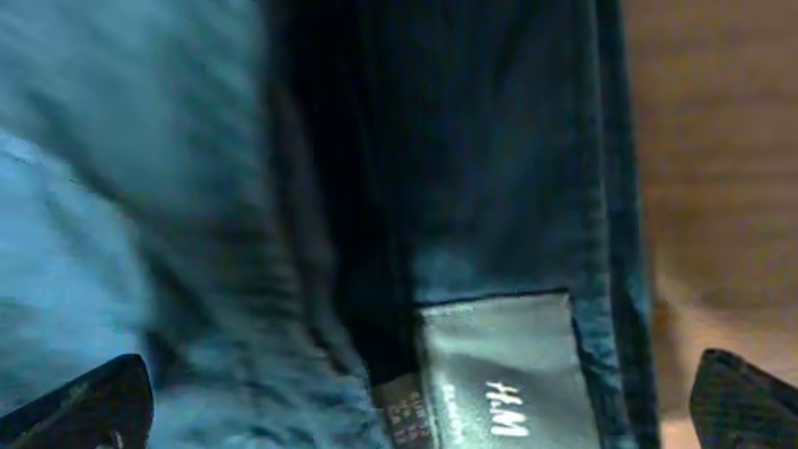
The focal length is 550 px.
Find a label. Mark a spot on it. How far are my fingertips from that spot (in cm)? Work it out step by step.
Where the fingertips would meet: at (415, 397), depth ≈ 9.5 cm
Label: at (493, 387), depth ≈ 11.9 cm
Forward = object depth - fingertip depth = 11.9 - 9.5 = 2.4 cm
Right of the fingertips ≈ 1.7 cm
Down from the fingertips ≈ 0.7 cm
Distance = √(forward² + right² + down²) = √(2.4² + 1.7² + 0.7²) = 3.0 cm
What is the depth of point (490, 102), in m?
0.109
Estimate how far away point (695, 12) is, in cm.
10.3
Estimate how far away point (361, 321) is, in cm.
12.3
